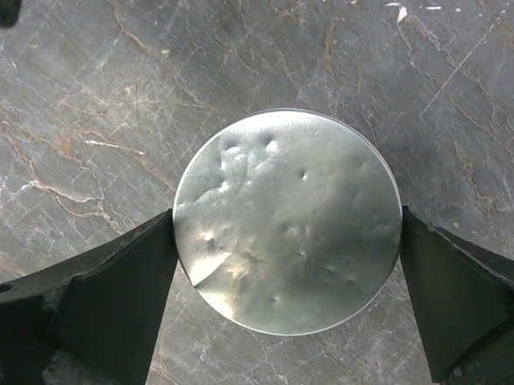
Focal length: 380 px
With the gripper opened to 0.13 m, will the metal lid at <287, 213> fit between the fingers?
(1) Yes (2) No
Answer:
1
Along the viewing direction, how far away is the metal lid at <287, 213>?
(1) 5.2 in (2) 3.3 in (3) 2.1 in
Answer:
1
